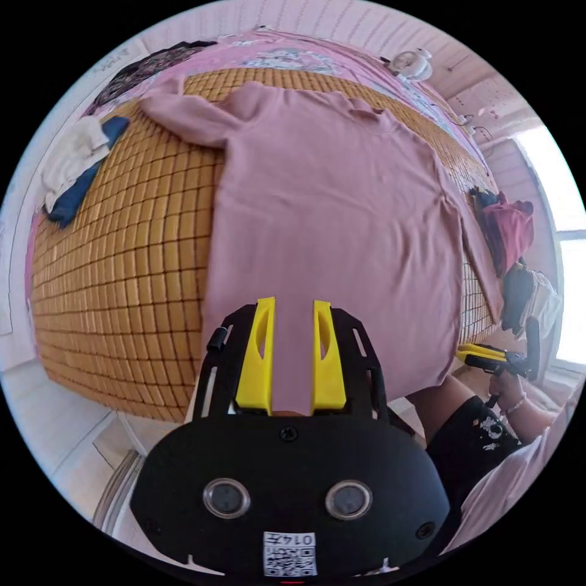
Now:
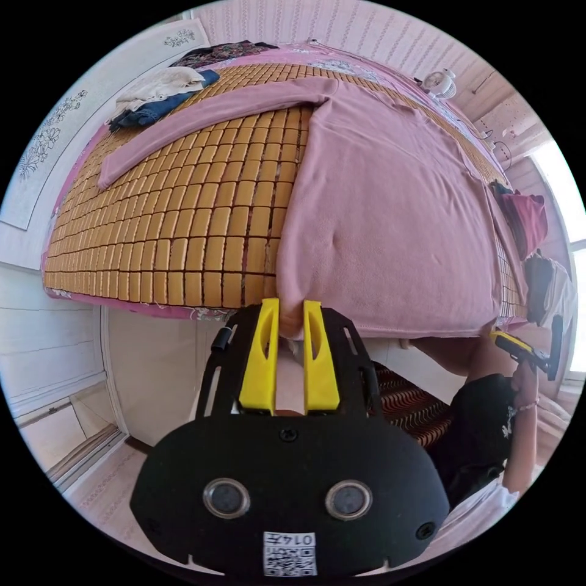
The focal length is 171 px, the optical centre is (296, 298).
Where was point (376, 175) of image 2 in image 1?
[309, 284]
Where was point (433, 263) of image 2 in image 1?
hidden
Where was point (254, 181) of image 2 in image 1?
[182, 331]
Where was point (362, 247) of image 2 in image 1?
[290, 379]
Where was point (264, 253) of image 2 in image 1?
hidden
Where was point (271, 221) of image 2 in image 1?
hidden
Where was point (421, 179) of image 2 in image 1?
[374, 254]
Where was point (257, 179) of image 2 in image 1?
[183, 327]
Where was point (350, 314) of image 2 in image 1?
hidden
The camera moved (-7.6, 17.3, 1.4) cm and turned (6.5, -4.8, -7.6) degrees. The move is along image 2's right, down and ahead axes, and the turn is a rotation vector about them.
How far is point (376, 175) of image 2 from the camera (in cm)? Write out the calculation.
Same point in image 1: (309, 284)
Lens distortion: too large to triangulate
Depth by eye ~ 18.0 cm
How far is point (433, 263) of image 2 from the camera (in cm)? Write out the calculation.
Same point in image 1: hidden, so can't triangulate
Depth by eye ~ 18.1 cm
